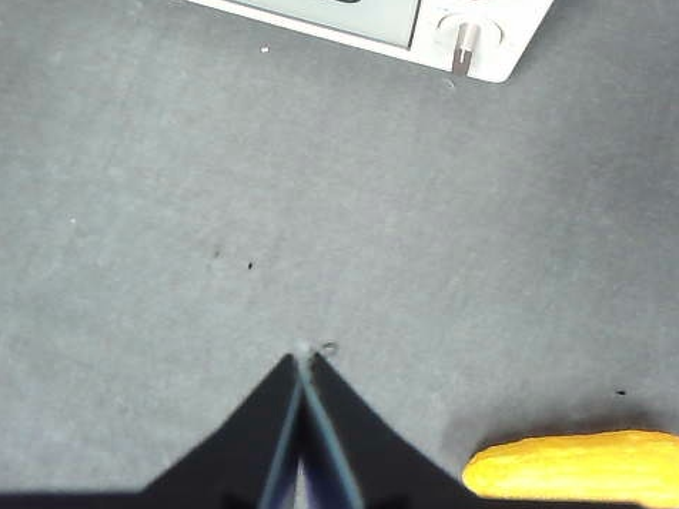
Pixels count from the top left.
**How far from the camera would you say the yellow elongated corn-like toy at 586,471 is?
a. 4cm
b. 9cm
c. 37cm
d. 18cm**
c

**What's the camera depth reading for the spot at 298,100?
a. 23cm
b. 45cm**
b

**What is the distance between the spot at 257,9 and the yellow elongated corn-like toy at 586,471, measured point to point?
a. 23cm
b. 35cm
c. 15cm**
b

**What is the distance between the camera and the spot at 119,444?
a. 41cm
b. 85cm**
a

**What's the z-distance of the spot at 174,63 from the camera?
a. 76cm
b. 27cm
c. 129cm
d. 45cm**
d

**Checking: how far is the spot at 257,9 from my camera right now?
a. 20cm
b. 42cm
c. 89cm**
b

